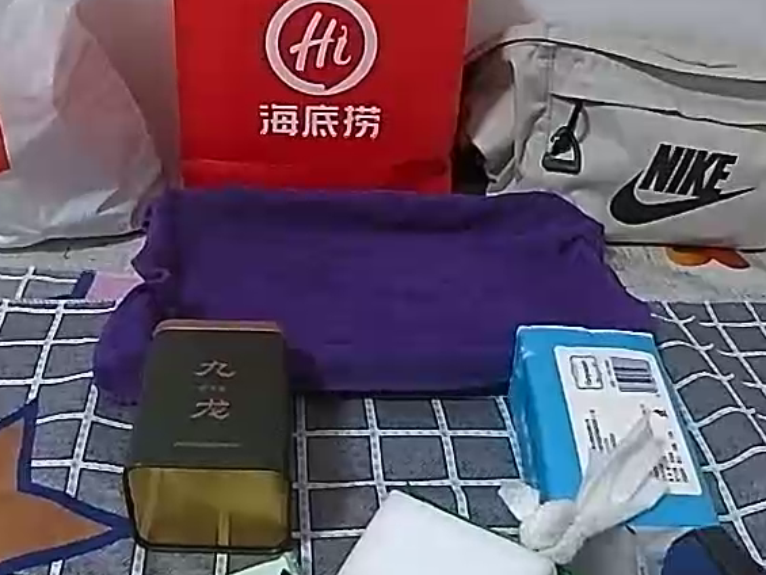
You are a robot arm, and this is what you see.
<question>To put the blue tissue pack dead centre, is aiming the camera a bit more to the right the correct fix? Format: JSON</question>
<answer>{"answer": "yes"}</answer>
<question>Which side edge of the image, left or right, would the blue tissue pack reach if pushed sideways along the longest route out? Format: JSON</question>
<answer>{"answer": "left"}</answer>
